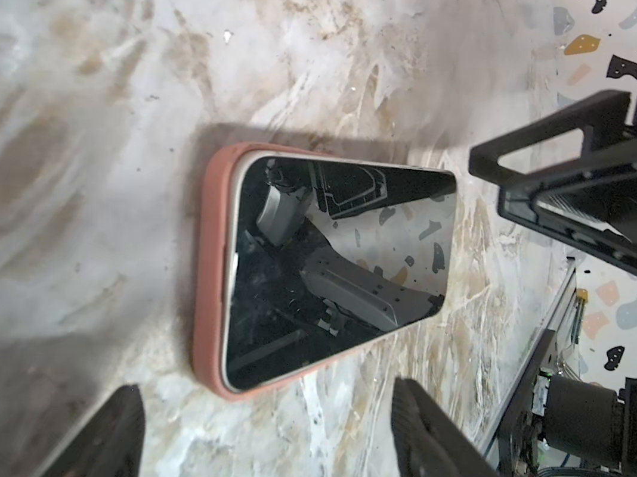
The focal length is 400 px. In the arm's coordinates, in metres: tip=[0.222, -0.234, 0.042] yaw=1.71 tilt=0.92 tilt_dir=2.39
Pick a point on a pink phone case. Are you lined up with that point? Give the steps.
Pink phone case: pixel (219, 171)
Spot straight below the gripper: (178, 368)
Gap right in the picture ≈ 0.007 m
Gap up in the picture ≈ 0.054 m
Picture right, in the arm's axes = (cos(yaw), sin(yaw)) = (cos(1.71), sin(1.71)) = (-0.139, 0.990)
Picture up, in the arm's axes = (-sin(yaw), cos(yaw)) = (-0.990, -0.139)
Move = gap right · picture right + gap up · picture up = 0.007 · (-0.139, 0.990) + 0.054 · (-0.990, -0.139) = (-0.054, -0.001) m
New position = tip + move = (0.222, -0.234) + (-0.054, -0.001) = (0.168, -0.235) m
Distance to move = √((-0.054)² + (-0.001)²) = 0.054 m
Lined up (within 0.02 m)? 0.054 ≥ 0.02, so no
